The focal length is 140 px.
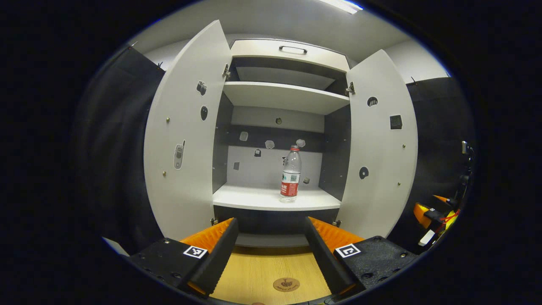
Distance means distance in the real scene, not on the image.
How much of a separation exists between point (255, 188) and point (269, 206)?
20.2 cm

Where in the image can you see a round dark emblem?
[286, 284]

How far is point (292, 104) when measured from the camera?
23.38 inches

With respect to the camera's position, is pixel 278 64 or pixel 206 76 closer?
pixel 206 76

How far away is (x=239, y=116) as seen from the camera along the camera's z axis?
663mm

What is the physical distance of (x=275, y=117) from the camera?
2.221ft

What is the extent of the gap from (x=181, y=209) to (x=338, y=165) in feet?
1.82

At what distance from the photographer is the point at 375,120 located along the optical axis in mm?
283

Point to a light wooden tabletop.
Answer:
(262, 271)

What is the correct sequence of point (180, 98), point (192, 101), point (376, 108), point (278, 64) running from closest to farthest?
point (180, 98) → point (192, 101) → point (376, 108) → point (278, 64)

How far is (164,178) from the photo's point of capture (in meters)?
0.17

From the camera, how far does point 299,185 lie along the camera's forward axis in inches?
27.16

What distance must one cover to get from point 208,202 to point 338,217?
0.45 metres

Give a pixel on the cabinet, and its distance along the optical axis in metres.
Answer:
(281, 95), 0.499 metres

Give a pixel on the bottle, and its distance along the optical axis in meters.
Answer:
(291, 173), 0.430 meters

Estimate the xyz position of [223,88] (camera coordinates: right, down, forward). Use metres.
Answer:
(-0.177, -0.288, 0.438)

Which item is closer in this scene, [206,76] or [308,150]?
[206,76]

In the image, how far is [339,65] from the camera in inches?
15.36

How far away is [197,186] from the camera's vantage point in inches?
11.36

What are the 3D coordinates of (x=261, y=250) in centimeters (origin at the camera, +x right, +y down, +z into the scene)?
(-4.4, 51.9, 49.8)

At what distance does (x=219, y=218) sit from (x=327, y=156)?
0.57 m
